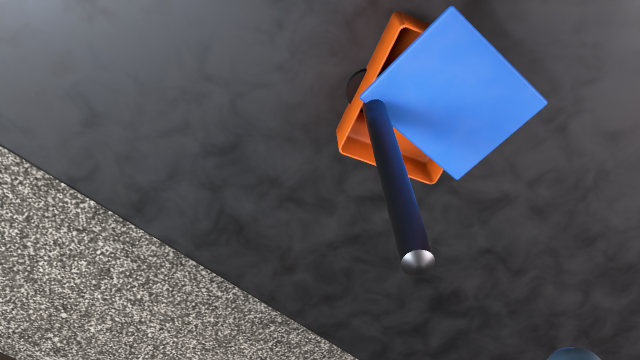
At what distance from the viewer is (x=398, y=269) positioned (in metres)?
0.956

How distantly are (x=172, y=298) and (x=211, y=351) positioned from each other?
0.288 meters

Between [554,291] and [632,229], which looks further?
[554,291]

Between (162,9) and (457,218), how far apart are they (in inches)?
19.74

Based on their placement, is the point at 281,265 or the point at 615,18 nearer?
the point at 615,18

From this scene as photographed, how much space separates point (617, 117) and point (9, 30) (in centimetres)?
78.1

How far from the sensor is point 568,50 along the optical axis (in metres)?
0.774

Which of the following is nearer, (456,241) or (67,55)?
(67,55)

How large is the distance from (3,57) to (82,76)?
9.3 cm

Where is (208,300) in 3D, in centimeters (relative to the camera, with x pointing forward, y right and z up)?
(211.1, -38.3, -41.4)

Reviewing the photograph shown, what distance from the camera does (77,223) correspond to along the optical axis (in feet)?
6.274

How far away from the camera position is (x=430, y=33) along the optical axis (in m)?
0.688

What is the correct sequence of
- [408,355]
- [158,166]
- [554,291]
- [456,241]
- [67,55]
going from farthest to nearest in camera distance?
[408,355]
[554,291]
[456,241]
[158,166]
[67,55]

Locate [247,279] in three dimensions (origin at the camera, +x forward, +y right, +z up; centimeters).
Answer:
(95.2, -11.2, -15.4)

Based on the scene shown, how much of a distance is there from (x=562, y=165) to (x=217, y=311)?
5.021 feet

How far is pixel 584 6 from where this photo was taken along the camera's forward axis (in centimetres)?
74.4

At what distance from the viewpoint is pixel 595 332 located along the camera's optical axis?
1.054 meters

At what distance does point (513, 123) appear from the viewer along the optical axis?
75.4 cm

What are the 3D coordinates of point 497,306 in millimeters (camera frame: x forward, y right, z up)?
(1009, 291, -208)

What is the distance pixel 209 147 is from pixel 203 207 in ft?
0.325

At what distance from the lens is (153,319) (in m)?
2.147

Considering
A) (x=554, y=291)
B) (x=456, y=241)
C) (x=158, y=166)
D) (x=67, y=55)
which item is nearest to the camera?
(x=67, y=55)

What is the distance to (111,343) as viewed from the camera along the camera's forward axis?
2.200 meters
